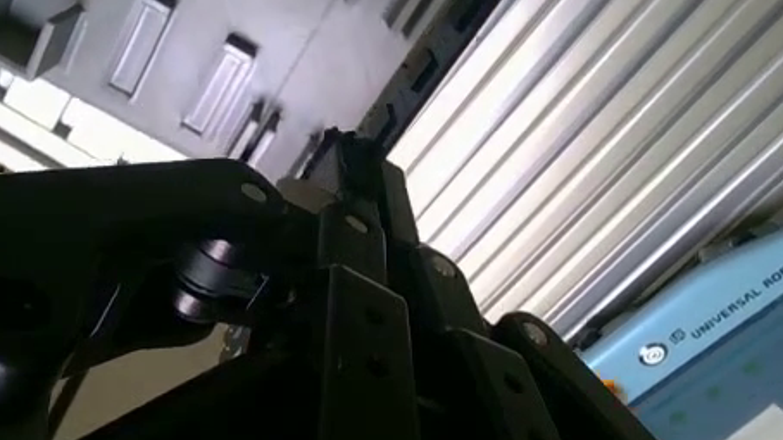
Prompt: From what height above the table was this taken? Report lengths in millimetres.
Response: 364

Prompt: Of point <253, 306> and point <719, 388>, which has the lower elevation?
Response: point <719, 388>

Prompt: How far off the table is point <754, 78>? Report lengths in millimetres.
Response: 0

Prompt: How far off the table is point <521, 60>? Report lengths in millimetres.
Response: 0

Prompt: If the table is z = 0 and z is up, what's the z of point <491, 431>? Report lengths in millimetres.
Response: 305

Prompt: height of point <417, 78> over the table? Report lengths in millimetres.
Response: 209

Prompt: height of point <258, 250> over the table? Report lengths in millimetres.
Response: 274

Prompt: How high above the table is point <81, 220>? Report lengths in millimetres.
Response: 289

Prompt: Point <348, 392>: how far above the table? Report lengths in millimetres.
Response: 307

